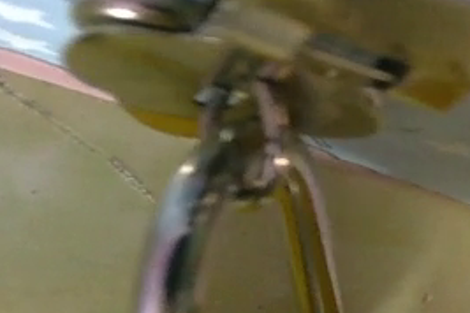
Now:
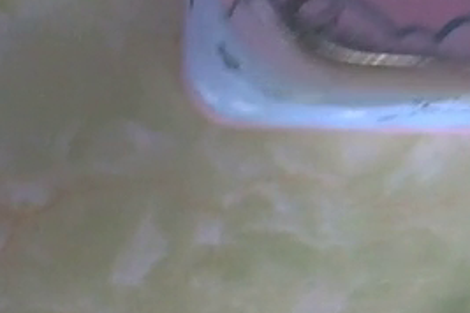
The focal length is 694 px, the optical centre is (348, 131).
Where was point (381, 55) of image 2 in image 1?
moved
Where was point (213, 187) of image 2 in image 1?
out of view
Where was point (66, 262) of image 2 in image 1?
out of view
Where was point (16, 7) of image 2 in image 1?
out of view
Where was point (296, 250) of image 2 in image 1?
out of view
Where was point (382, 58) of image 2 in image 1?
moved
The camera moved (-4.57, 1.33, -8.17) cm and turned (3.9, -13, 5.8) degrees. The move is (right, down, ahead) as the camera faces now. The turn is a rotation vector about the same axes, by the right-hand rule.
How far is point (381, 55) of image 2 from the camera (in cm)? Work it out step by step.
Match in image 1: it moved, so can't triangulate
Depth by eye ≈ 7.8 cm
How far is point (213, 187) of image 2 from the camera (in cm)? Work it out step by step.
Match in image 1: out of view, so can't triangulate
Depth by eye ≈ 14.4 cm
